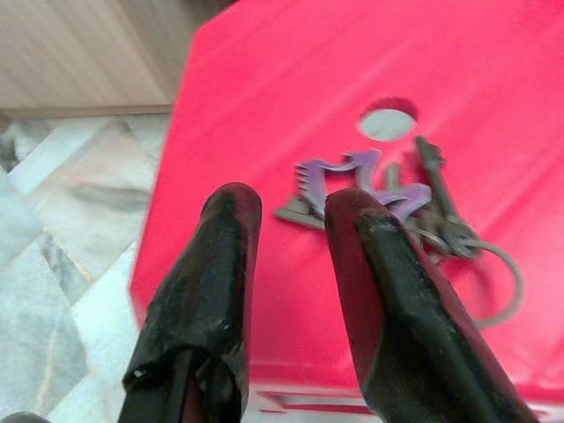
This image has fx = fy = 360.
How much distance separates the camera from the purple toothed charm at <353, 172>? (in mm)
175 mm
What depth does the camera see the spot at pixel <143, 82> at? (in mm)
698 mm
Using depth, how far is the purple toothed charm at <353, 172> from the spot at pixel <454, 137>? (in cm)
5.2 cm
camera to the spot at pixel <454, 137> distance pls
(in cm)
17.3 cm
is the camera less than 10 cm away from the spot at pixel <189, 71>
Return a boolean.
false
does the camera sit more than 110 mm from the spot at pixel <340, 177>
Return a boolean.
true
